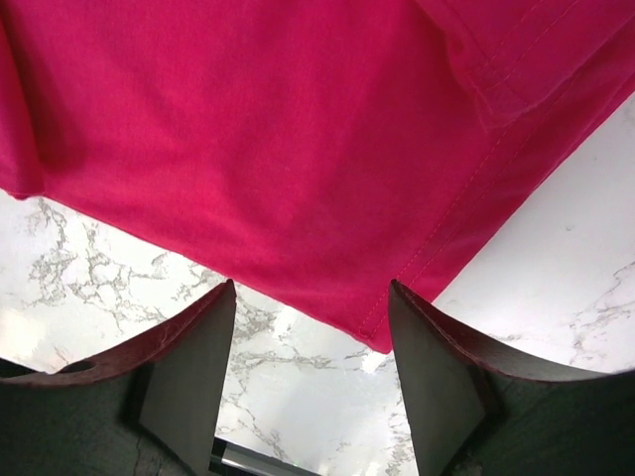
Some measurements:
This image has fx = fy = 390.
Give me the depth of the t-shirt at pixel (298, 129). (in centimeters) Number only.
13.8
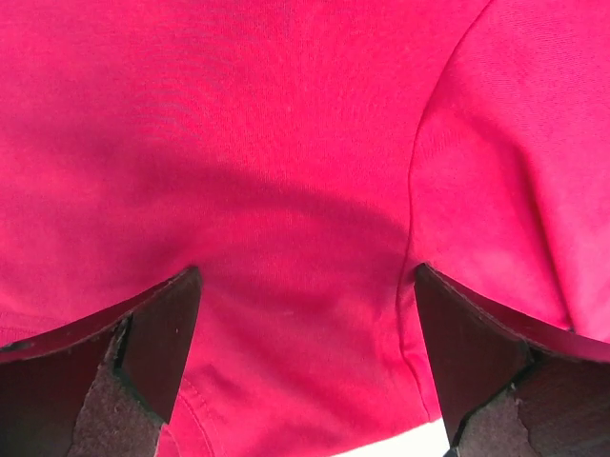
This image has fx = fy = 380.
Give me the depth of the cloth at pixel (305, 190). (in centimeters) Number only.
13.3
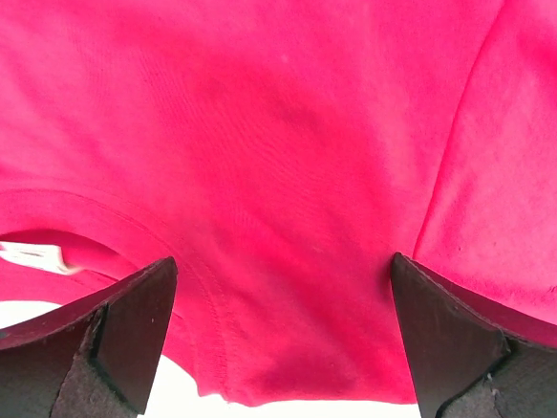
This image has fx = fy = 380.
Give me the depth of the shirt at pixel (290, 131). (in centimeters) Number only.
15.0
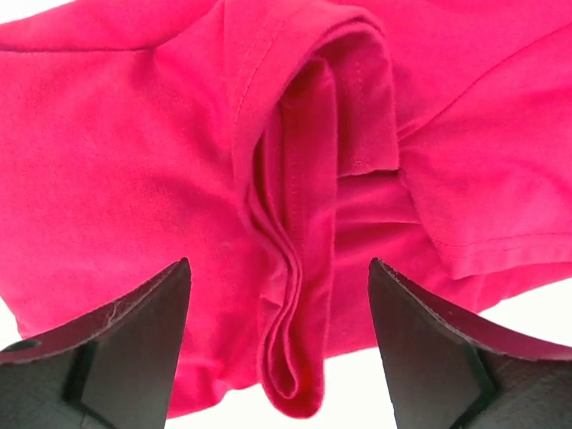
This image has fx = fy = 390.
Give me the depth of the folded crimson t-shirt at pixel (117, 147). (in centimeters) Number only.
14.7
